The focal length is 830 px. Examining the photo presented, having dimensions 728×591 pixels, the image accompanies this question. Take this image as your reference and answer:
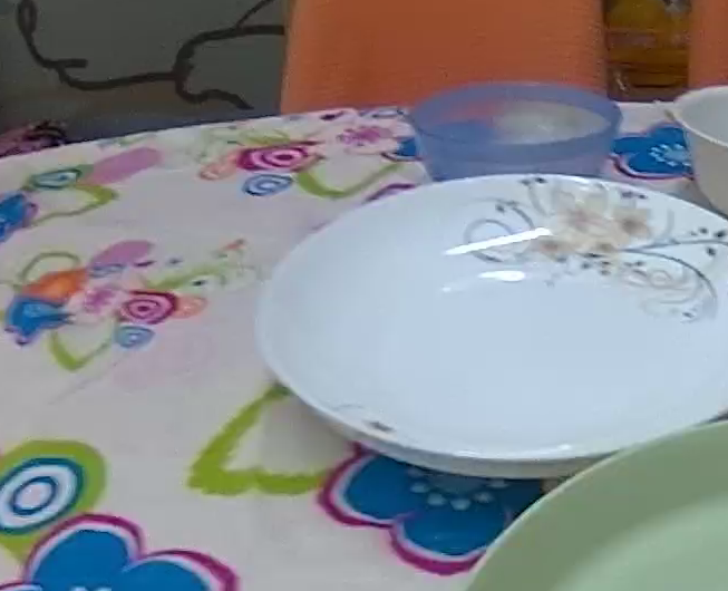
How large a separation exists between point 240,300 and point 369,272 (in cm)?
6.5

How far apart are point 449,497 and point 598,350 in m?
0.087

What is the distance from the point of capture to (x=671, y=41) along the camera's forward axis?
1221 millimetres

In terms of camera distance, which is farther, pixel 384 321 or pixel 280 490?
pixel 384 321

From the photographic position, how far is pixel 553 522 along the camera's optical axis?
15.9 cm

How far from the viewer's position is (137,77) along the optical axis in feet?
5.254

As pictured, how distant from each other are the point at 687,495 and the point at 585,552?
28mm

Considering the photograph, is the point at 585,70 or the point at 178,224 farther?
the point at 585,70

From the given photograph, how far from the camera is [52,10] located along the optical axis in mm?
1545

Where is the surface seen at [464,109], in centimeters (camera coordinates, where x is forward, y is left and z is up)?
(43.0, -4.9, 9.8)

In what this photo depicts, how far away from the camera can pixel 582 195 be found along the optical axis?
1.136 ft

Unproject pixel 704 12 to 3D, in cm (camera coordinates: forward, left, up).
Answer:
(88.2, -37.2, 34.8)

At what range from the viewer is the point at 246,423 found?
0.282 m

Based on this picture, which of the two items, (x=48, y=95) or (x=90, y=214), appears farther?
(x=48, y=95)

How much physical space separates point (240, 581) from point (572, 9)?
80.7cm

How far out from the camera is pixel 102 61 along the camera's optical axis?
159.2cm

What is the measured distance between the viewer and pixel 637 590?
15.5 cm
